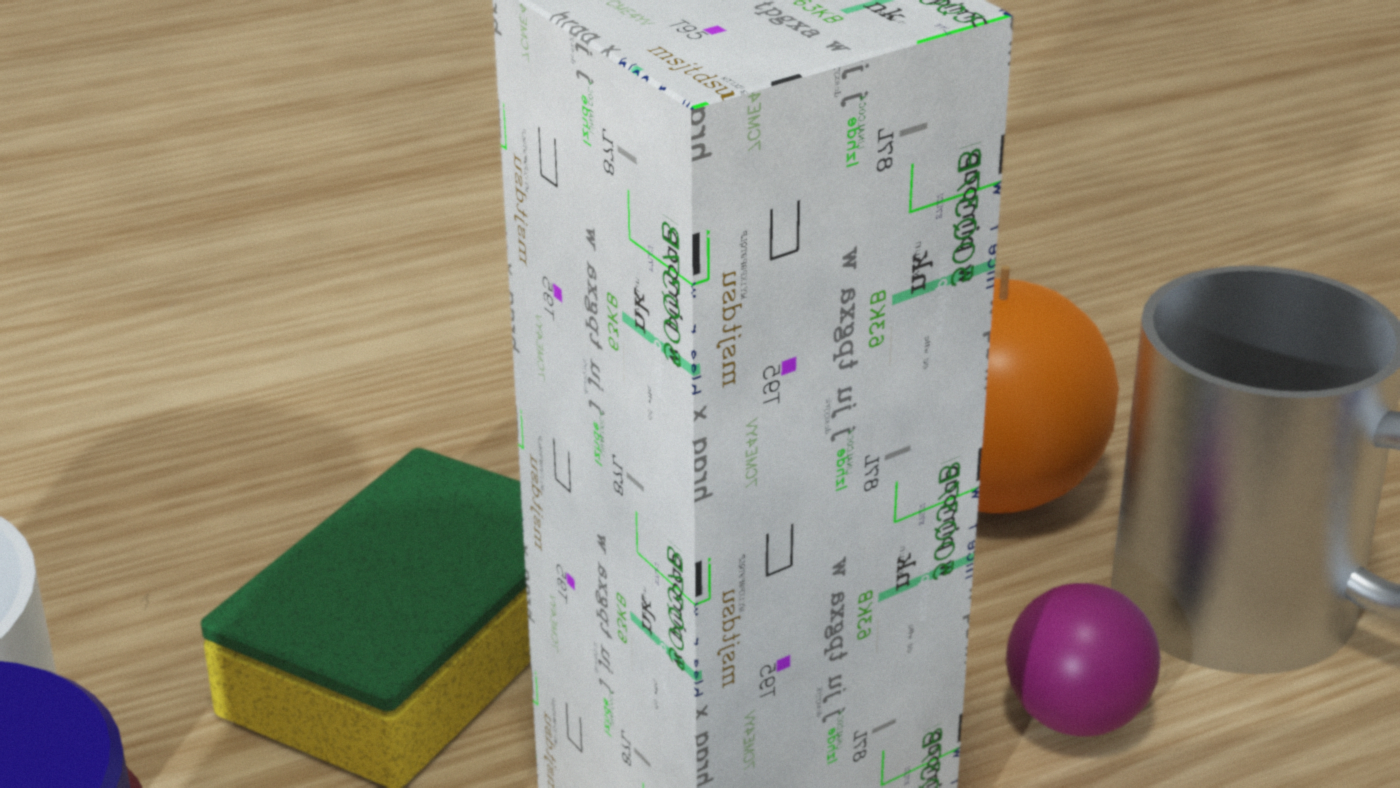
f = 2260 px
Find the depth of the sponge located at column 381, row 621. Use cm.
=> 58
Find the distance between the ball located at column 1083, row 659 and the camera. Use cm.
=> 57
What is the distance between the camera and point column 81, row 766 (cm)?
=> 40
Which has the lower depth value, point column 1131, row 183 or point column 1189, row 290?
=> point column 1189, row 290
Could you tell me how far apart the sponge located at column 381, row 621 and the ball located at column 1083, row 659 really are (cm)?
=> 18
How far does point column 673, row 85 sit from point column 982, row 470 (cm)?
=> 26
